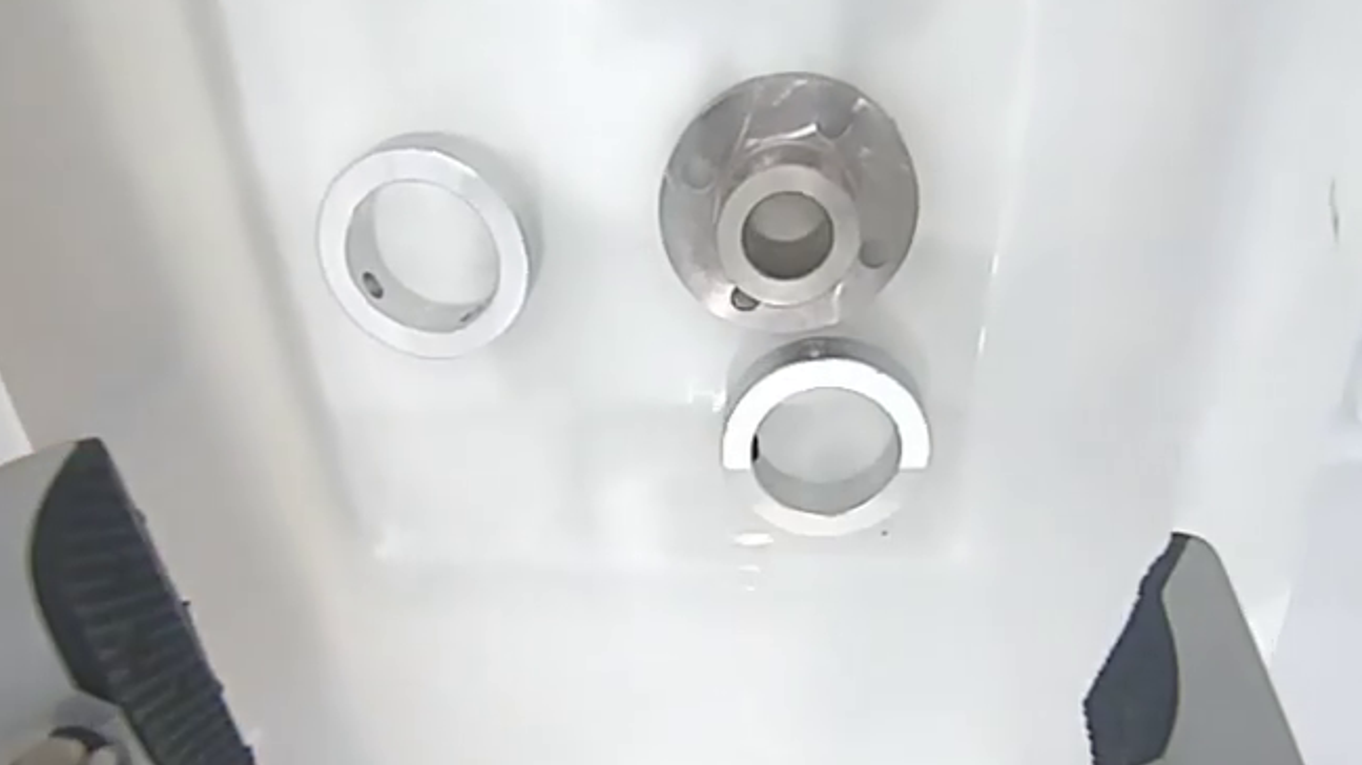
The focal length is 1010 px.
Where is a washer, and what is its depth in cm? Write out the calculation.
Pixel: (345, 232)
Endpoints: (356, 160), (491, 340)
Apparent span = √((491 − 356)² + (340 − 160)²) = 225 px
Actual span ≈ 4.9 cm
Depth = focal length × actual span / apparent span = 1010 × 4.9 / 225 = 22.0 cm
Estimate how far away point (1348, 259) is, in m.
0.217
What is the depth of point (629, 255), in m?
0.237
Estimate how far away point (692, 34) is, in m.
0.210
